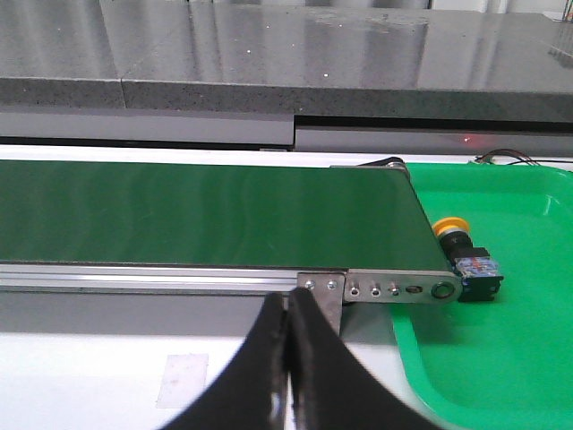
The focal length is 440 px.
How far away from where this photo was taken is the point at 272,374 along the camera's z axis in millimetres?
75

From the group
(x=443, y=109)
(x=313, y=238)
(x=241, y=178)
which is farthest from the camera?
(x=443, y=109)

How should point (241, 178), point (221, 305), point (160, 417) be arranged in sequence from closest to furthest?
point (160, 417)
point (221, 305)
point (241, 178)

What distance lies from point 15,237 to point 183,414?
326 millimetres

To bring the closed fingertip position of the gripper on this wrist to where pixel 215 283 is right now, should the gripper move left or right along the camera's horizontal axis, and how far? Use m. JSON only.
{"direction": "left", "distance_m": 0.053}

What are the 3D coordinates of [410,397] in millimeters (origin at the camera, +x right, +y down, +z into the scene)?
(88, 134, 310)

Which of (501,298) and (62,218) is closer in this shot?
(62,218)

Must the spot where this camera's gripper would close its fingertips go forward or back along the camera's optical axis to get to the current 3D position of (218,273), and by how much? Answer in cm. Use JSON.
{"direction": "forward", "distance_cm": 19.7}

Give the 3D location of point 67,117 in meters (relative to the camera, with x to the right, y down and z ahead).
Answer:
(-0.295, -0.118, 0.606)

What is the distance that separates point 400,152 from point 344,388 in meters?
0.60

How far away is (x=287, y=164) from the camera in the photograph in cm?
59.3

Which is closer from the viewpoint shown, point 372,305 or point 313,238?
point 313,238

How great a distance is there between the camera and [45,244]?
0.33 meters

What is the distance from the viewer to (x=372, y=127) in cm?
63.1

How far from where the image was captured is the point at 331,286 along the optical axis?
1.035 feet

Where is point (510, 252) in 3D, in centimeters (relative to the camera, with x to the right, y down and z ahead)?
(22.5, 4.7, 44.1)

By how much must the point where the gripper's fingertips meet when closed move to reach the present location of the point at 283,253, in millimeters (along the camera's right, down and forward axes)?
(-3, 5, 208)

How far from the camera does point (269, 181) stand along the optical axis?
0.41 m

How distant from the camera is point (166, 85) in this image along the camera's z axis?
0.57 m

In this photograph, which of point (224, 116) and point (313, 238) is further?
point (224, 116)

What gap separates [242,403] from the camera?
6.7 cm

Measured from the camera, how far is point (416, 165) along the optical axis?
53.1cm

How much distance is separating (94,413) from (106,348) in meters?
0.05

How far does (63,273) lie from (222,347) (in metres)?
0.13

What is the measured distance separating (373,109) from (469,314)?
1.017ft

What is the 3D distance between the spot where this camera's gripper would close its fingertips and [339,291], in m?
0.21

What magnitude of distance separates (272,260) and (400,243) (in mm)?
100
